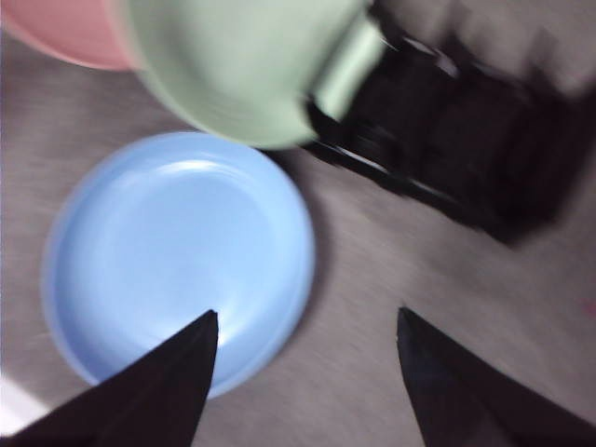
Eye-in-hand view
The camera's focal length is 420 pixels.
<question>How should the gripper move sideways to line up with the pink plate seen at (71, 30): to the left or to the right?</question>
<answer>left</answer>
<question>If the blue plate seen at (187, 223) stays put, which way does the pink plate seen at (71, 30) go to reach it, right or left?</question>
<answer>right</answer>
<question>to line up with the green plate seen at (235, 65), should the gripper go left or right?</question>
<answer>left</answer>
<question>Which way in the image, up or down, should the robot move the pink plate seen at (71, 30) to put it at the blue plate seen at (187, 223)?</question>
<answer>down</answer>
